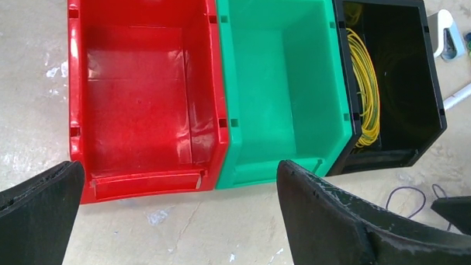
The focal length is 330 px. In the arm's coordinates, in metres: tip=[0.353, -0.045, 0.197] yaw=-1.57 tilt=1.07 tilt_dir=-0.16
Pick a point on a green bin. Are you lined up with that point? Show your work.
Green bin: pixel (283, 75)
Where the gripper would land if lowered vertically: (137, 176)
Offset right in the image ≈ 0.165 m
Offset up in the image ≈ 0.116 m
Image right, in the arm's axes = (cos(yaw), sin(yaw)) = (cos(-1.57), sin(-1.57)) = (0.001, -1.000)
Image up, in the arm's axes = (-sin(yaw), cos(yaw)) = (1.000, 0.001)
Move = offset right × image right + offset up × image up = 0.165 × (0.001, -1.000) + 0.116 × (1.000, 0.001) = (0.116, -0.165) m
Target = tip + move = (0.353, -0.045) + (0.116, -0.165) = (0.469, -0.210) m
Distance to move = √(0.116² + (-0.165)²) = 0.202 m
Lined up (within 0.02 m)? 0.202 ≥ 0.02, so no
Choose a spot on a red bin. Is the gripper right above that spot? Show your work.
Red bin: pixel (148, 110)
Where the gripper would land if lowered vertically: (137, 176)
Offset right in the image ≈ 0.013 m
Offset up in the image ≈ 0.065 m
Image right, in the arm's axes = (cos(yaw), sin(yaw)) = (cos(-1.57), sin(-1.57)) = (0.001, -1.000)
Image up, in the arm's axes = (-sin(yaw), cos(yaw)) = (1.000, 0.001)
Move = offset right × image right + offset up × image up = 0.013 × (0.001, -1.000) + 0.065 × (1.000, 0.001) = (0.065, -0.013) m
Target = tip + move = (0.353, -0.045) + (0.065, -0.013) = (0.418, -0.058) m
Distance to move = √(0.065² + (-0.013)²) = 0.066 m
Lined up (within 0.02 m)? 0.066 ≥ 0.02, so no
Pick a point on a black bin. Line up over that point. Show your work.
Black bin: pixel (390, 26)
Where the gripper would land if lowered vertically: (137, 176)
Offset right in the image ≈ 0.282 m
Offset up in the image ≈ 0.173 m
Image right, in the arm's axes = (cos(yaw), sin(yaw)) = (cos(-1.57), sin(-1.57)) = (0.001, -1.000)
Image up, in the arm's axes = (-sin(yaw), cos(yaw)) = (1.000, 0.001)
Move = offset right × image right + offset up × image up = 0.282 × (0.001, -1.000) + 0.173 × (1.000, 0.001) = (0.173, -0.282) m
Target = tip + move = (0.353, -0.045) + (0.173, -0.282) = (0.526, -0.327) m
Distance to move = √(0.173² + (-0.282)²) = 0.331 m
Lined up before moving (within 0.02 m)? 0.331 ≥ 0.02, so no
